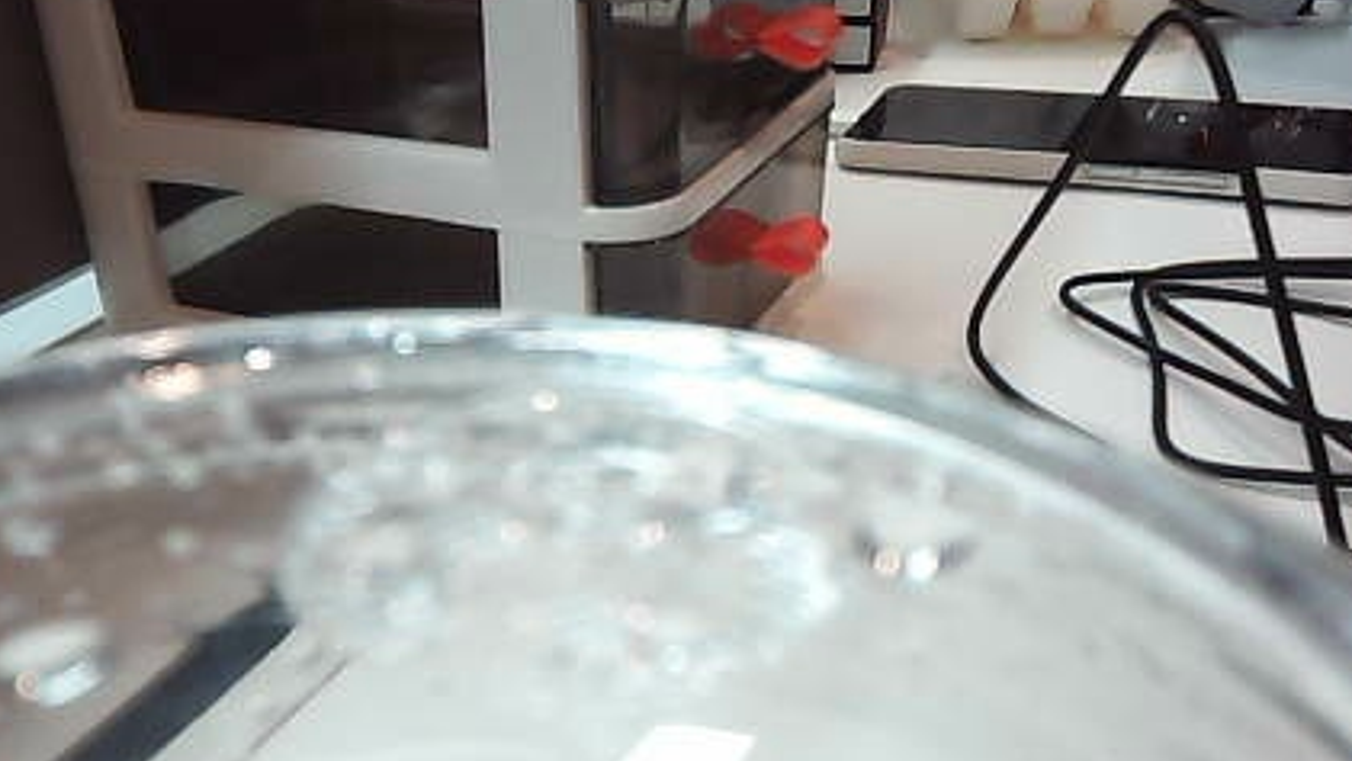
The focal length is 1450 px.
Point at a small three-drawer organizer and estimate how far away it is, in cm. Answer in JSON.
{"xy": [393, 52], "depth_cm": 31.1}
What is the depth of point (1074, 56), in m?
0.600
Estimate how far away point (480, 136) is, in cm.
31.0
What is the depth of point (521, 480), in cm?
31.5
